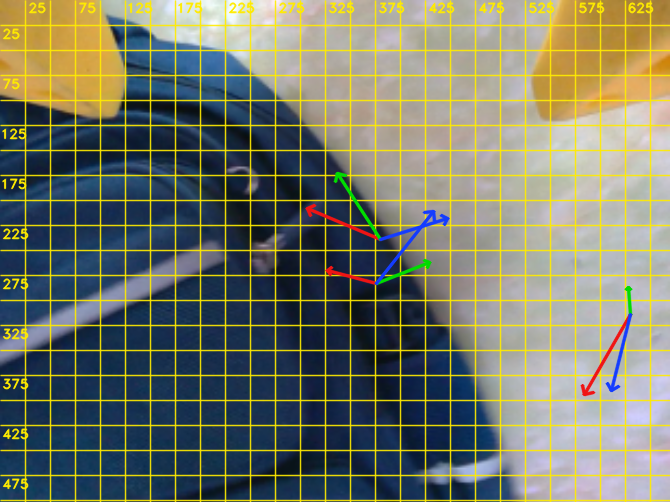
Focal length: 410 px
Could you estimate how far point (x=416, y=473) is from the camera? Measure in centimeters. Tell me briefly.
About 21.2 centimeters from the camera.

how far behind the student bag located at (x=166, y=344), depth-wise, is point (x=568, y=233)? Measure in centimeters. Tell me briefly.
by 4.1 centimeters

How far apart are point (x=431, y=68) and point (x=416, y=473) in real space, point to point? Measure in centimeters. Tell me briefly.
It comes to 21.5 centimeters.

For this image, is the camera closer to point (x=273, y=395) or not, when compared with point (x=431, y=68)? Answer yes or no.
Yes.

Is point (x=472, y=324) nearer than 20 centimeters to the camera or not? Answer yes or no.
No.

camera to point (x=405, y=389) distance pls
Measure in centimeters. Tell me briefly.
It's roughly 22.5 centimeters from the lens.

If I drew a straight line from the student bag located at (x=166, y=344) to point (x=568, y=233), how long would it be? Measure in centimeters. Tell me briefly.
Roughly 21.5 centimeters.

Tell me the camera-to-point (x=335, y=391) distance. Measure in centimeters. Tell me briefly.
It's 19.5 centimeters away.

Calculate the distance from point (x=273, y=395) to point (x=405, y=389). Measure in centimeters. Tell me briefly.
The distance is about 8.2 centimeters.

